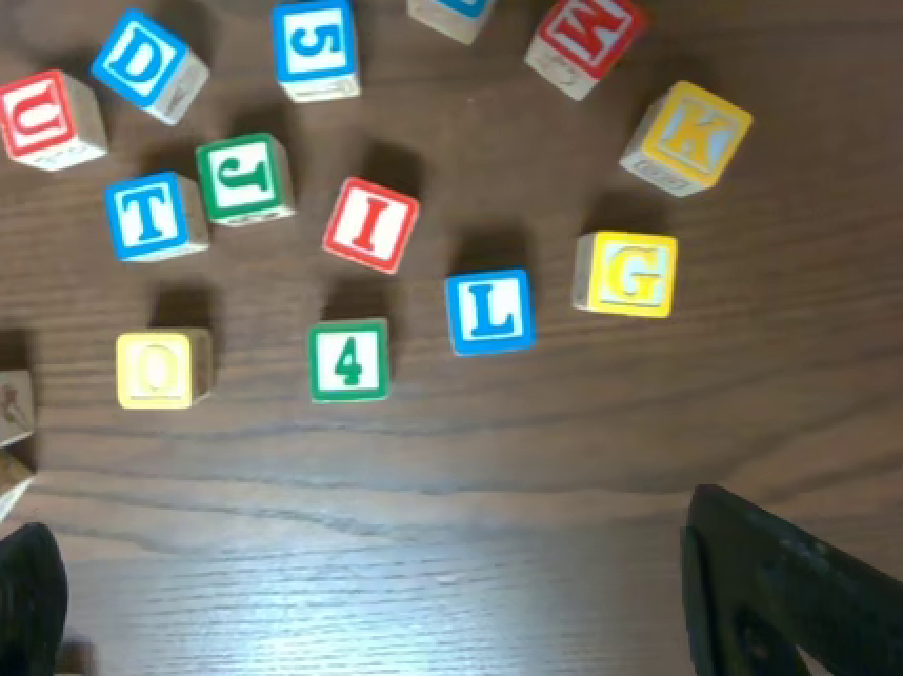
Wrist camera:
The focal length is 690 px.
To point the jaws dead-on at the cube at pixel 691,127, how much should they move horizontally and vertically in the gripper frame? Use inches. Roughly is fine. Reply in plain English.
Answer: In gripper coordinates, pointing the fingers straight at the cube at pixel 691,127 calls for a shift of 5 in right and 1 in up.
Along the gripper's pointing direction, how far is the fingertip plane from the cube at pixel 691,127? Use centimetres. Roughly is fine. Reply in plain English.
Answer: The remaining forward travel before the fingers are even with the cube at pixel 691,127 is 19 cm.
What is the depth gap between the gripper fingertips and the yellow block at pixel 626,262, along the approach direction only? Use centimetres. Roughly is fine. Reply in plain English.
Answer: The approach-axis offset between the TCP and the yellow block at pixel 626,262 is 17 cm.
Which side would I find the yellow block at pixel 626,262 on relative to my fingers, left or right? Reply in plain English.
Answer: Aligning the TCP with the yellow block at pixel 626,262 requires a shift to the right.
